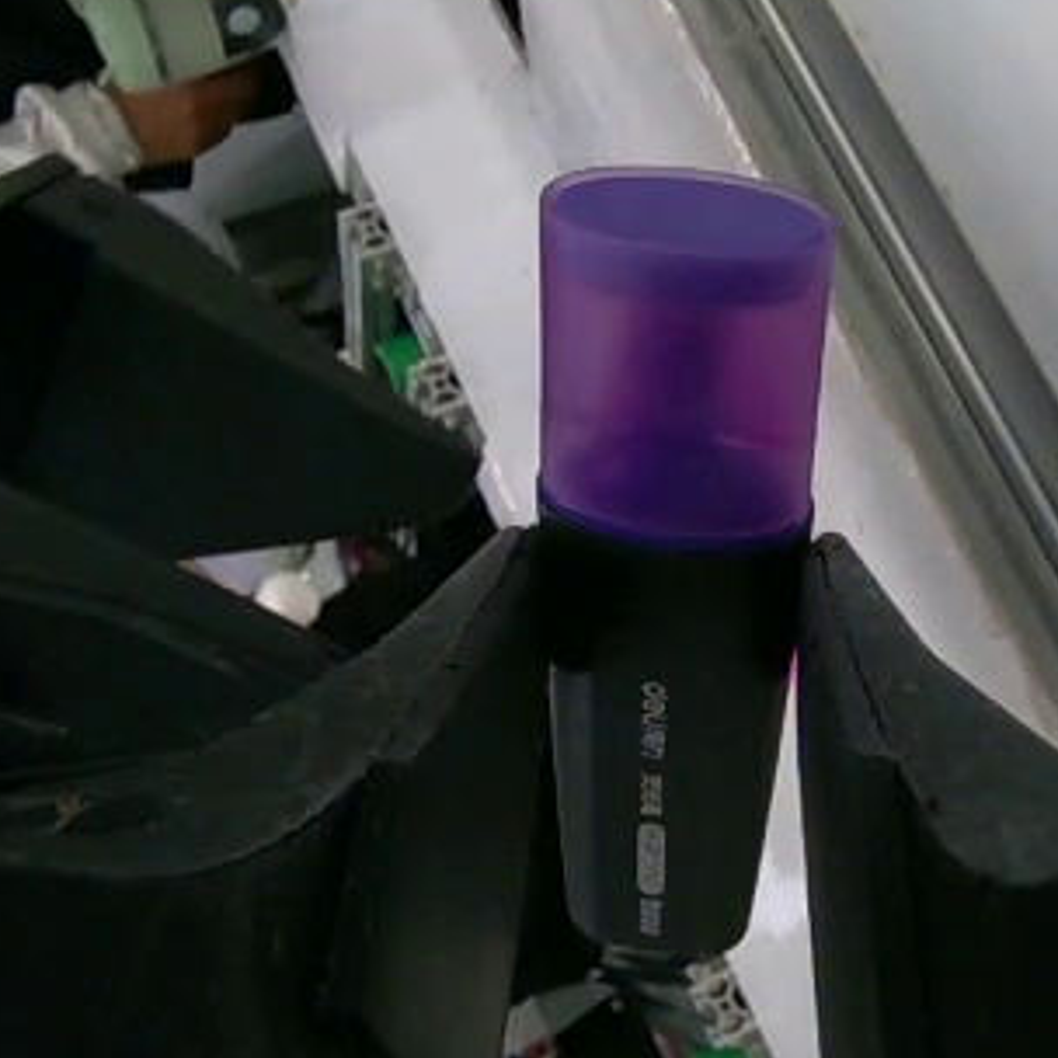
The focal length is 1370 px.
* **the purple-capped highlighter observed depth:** 12 centimetres
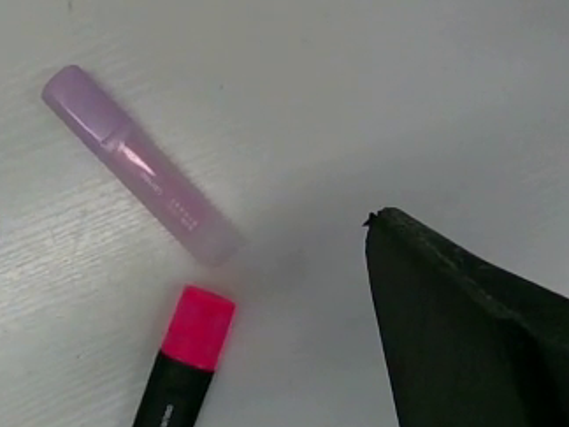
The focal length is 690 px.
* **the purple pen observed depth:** 33 centimetres
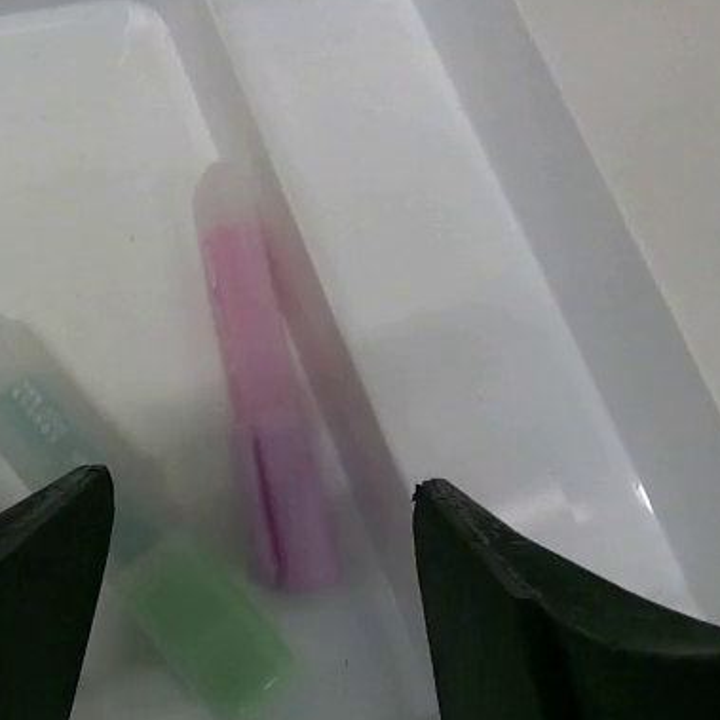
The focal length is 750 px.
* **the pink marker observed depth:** 20 centimetres
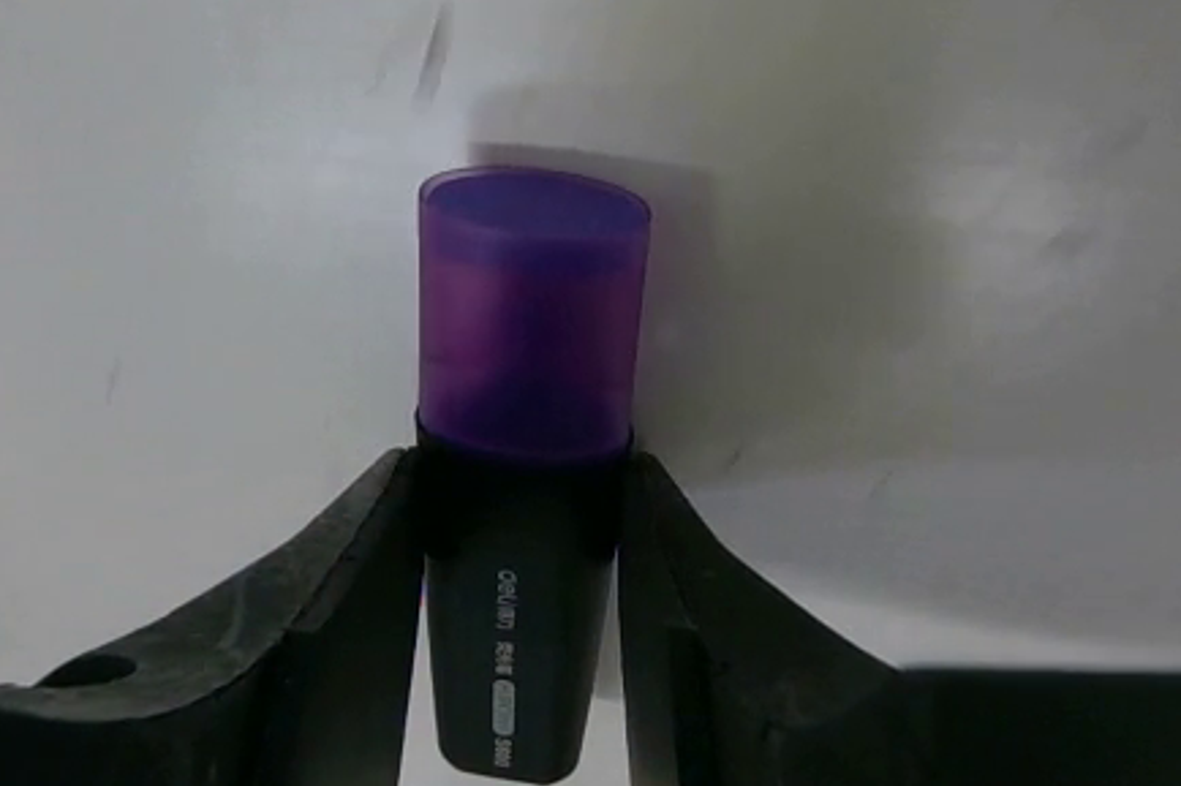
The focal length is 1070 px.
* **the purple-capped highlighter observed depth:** 11 centimetres
